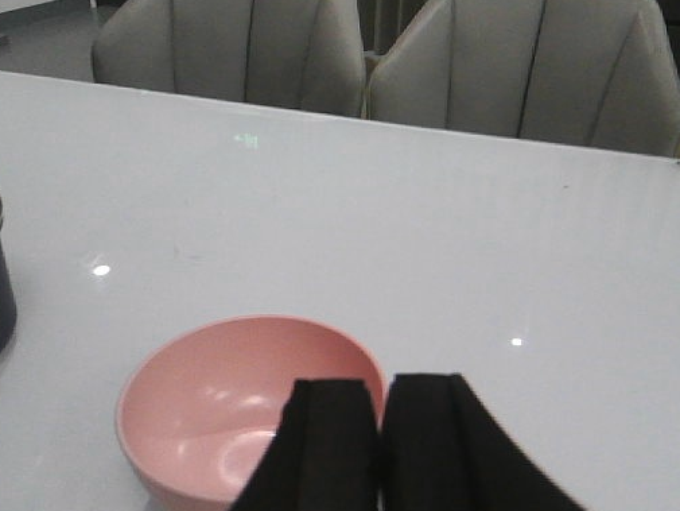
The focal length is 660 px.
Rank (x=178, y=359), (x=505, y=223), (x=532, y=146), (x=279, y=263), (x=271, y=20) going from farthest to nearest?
(x=271, y=20) > (x=532, y=146) > (x=505, y=223) > (x=279, y=263) > (x=178, y=359)

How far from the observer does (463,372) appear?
42.9 cm

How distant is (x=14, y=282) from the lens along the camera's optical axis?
0.524m

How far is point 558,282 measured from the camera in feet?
1.714

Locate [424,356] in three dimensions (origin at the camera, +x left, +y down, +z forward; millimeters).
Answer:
(-57, 68, 443)

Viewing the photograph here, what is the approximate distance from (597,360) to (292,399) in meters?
0.381

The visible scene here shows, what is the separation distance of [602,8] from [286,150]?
517 millimetres

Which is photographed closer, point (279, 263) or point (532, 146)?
point (279, 263)

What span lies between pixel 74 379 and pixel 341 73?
2.260 feet

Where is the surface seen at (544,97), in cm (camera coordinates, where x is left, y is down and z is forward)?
(-31.0, -23.9, 98.4)

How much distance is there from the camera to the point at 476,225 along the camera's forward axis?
23.81 inches

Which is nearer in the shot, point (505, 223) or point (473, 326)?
point (473, 326)

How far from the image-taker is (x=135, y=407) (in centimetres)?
34.3

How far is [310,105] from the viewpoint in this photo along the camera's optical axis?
106.1 cm

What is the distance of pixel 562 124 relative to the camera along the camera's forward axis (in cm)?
97.6

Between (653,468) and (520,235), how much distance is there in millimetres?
266

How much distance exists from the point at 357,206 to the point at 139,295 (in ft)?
0.746

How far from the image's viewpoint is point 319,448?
94mm

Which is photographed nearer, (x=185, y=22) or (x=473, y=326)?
(x=473, y=326)

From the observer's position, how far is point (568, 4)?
0.948m

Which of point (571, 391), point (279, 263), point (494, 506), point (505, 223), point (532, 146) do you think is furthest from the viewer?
point (532, 146)

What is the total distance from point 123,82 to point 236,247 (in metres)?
0.635

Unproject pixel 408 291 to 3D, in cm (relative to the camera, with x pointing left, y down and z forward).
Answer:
(-5.4, 2.8, 51.1)
